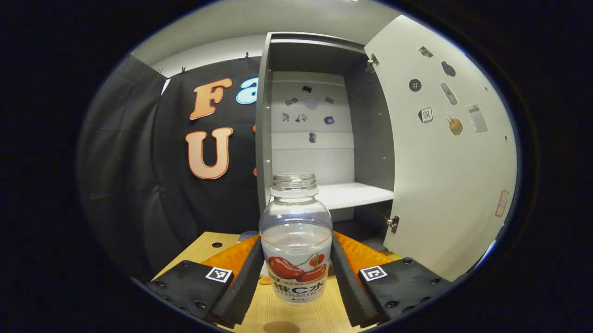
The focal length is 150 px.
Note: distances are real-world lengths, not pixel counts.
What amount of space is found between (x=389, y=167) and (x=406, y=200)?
133 mm

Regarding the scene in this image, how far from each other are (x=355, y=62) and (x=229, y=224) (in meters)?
1.16

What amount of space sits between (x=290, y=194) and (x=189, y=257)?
0.71m

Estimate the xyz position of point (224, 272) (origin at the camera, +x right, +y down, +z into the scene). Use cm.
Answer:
(-4.5, 7.5, 6.4)

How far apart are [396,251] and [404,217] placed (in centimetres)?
12.2

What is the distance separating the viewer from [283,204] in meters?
0.12

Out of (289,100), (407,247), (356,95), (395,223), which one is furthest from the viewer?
(289,100)

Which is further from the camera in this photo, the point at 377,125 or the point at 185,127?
the point at 185,127

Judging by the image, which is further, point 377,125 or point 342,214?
point 342,214

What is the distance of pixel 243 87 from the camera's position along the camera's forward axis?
0.77m

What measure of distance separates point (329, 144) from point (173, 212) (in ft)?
3.40

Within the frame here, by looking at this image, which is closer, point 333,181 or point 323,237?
point 323,237

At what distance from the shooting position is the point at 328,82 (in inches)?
23.99

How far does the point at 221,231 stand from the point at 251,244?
0.85m

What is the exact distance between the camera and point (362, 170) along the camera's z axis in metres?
0.56

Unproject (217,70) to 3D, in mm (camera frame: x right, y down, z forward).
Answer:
(-570, -816, 741)

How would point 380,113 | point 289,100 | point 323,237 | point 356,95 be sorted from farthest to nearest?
point 289,100 > point 356,95 > point 380,113 > point 323,237

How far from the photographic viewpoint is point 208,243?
596mm

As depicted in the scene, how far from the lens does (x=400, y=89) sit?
264mm

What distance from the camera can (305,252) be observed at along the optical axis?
0.324 feet

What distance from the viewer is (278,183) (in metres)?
0.12

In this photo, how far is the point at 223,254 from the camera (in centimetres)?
9.2

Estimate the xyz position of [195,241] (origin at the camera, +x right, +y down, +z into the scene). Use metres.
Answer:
(-0.542, 0.450, 0.578)
